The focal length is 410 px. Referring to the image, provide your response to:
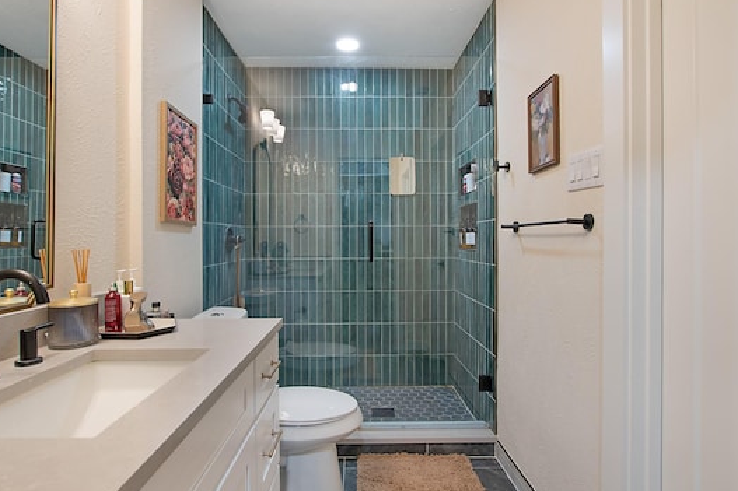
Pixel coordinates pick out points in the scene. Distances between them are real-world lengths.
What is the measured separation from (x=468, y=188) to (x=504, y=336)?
1.00m

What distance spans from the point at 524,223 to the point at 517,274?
0.24m

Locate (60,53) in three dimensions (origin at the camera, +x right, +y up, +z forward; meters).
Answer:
(-0.88, 0.55, 1.15)

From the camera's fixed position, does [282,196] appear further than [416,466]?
Yes

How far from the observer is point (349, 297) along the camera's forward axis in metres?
3.05

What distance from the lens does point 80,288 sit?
1.13 metres

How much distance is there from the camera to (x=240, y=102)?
107 inches

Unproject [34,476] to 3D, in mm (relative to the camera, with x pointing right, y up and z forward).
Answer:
(-398, -274, 490)

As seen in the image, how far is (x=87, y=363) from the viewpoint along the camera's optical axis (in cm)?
104

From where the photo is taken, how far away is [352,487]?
6.29 feet

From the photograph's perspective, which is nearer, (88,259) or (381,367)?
(88,259)

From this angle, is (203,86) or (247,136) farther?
(247,136)

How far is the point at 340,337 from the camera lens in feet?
9.96

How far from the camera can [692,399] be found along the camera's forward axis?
986 mm

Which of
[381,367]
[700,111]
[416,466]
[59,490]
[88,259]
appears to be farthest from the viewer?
[381,367]

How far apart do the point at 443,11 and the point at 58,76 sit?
6.25ft

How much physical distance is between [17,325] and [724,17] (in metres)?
1.71

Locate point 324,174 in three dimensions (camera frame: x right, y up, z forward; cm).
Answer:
(-33, 52, 299)

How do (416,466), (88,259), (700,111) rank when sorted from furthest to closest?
(416,466), (88,259), (700,111)

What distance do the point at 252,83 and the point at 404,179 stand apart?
1282 millimetres

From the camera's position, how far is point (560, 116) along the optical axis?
4.86ft

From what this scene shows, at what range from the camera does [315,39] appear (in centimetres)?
256

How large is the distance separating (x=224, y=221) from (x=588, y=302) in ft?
6.51
